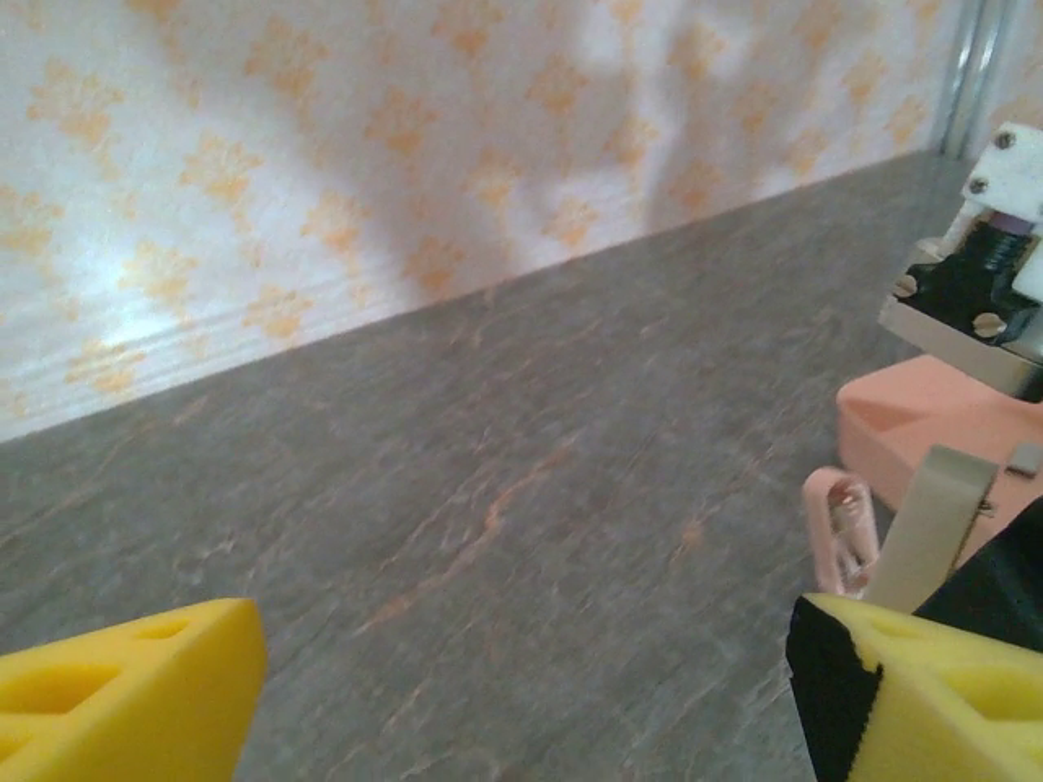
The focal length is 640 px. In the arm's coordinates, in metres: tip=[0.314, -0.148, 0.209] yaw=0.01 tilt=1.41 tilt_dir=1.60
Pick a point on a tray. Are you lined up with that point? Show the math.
Tray: pixel (913, 429)
Spot straight below the gripper: below the image
Gap right in the image ~ 0.216 m
Gap up in the image ~ 0.248 m
Image right, in the arm's axes = (cos(yaw), sin(yaw)) = (cos(0.01), sin(0.01)) = (1.000, 0.010)
Image up, in the arm's axes = (-sin(yaw), cos(yaw)) = (-0.010, 1.000)
Move = gap right * image right + gap up * image up = 0.216 * (1.000, 0.010) + 0.248 * (-0.010, 1.000) = (0.214, 0.250) m
New position = tip + move = (0.314, -0.148) + (0.214, 0.250) = (0.528, 0.102) m
Length of the move = sqrt(0.214**2 + 0.250**2) = 0.329 m
Lined up (within 0.02 m)? 0.329 >= 0.02, so no
